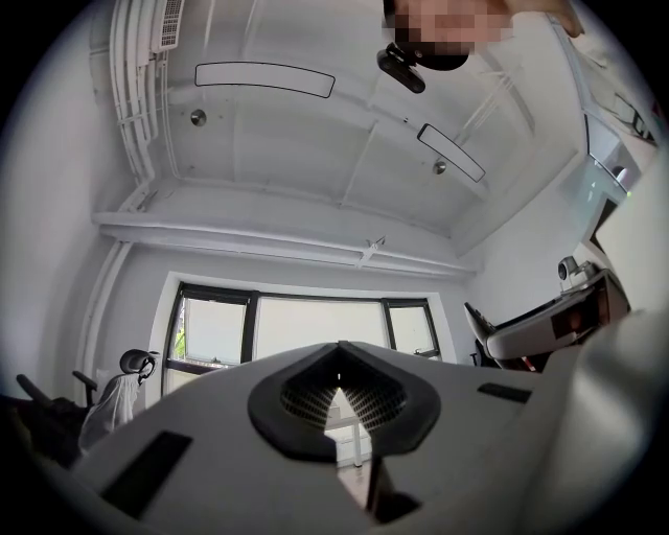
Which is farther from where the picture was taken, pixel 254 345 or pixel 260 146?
pixel 260 146

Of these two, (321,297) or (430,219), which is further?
(430,219)

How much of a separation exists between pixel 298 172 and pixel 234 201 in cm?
94.0

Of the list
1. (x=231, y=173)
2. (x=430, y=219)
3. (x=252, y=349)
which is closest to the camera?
(x=252, y=349)

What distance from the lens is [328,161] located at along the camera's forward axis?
1.90 m

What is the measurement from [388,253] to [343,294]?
0.72 metres

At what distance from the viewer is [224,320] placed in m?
1.54

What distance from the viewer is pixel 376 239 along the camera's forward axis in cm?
217.3

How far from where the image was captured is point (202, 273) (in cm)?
130.3

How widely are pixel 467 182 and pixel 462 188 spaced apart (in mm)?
197

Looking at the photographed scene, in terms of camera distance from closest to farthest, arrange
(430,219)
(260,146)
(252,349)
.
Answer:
1. (252,349)
2. (260,146)
3. (430,219)

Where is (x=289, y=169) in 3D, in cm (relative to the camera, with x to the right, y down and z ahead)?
(-64.7, -135.3, 194.0)

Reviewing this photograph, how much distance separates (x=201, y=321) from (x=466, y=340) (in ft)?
12.18

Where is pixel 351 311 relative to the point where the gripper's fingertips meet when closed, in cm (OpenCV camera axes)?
(20.1, 53.3, 190.5)

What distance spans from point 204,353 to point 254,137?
264.2cm

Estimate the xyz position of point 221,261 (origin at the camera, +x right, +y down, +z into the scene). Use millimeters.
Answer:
(-1188, -57, 1428)

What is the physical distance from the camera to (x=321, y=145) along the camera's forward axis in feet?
5.64

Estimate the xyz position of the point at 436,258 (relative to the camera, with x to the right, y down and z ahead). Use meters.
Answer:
(1.292, -0.111, 1.829)

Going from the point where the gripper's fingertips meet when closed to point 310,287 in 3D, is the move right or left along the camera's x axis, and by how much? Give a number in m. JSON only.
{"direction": "left", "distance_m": 0.271}

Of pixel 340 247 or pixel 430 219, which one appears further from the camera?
pixel 430 219

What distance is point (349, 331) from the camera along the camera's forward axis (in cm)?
187.0

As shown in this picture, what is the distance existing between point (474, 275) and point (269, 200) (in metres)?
3.68

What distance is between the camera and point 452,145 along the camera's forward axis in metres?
1.22

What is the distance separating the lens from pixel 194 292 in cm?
142.7

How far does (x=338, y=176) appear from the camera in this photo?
209.2cm

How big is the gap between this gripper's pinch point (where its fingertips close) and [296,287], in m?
1.59

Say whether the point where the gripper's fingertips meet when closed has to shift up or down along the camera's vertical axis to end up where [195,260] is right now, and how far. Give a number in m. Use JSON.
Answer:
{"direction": "up", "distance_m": 0.121}
